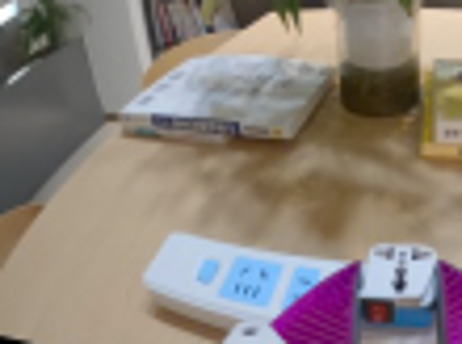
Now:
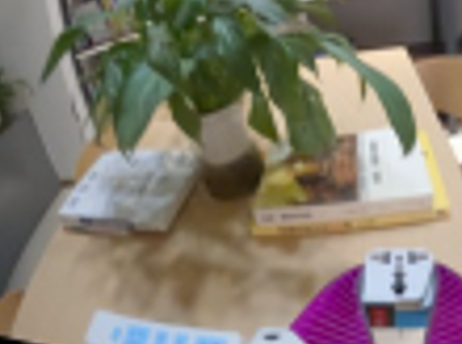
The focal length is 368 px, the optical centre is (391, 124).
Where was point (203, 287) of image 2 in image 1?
[355, 212]
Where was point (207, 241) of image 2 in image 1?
[352, 158]
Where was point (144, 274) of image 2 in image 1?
[252, 192]
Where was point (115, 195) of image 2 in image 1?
[212, 94]
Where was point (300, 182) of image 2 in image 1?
out of view
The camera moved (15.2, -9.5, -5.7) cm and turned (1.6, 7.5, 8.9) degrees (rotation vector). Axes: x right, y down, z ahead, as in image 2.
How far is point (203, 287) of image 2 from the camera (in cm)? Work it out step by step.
Same point in image 1: (355, 212)
Lens distortion: too large to triangulate
Estimated depth ≈ 33.8 cm
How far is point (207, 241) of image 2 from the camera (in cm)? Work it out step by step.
Same point in image 1: (352, 158)
Lens distortion: too large to triangulate
Estimated depth ≈ 40.0 cm
